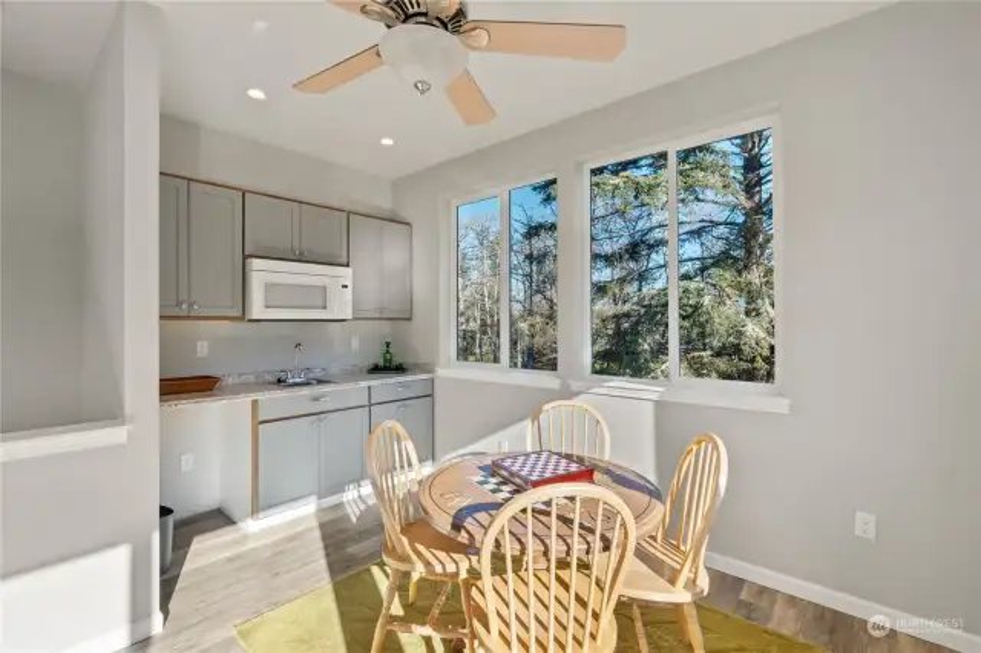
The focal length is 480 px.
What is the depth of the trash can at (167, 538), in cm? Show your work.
Edges: (166, 506), (166, 571)
True size ≈ 34.4 cm
Size in pixels = 571 − 506 = 65 px
Depth = focal length × true size / size in pixels = 480 × 34.4 / 65 = 254.0 cm
